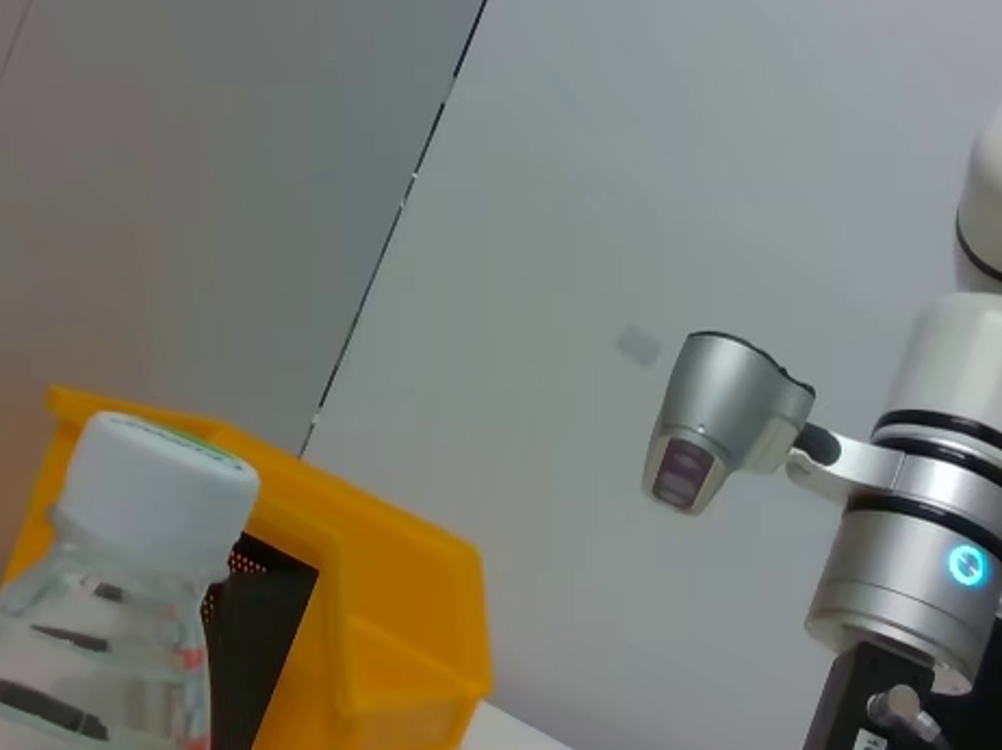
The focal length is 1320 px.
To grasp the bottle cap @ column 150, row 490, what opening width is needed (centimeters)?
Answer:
Around 3.0 cm.
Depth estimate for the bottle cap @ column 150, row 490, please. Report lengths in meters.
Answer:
Around 0.211 m.
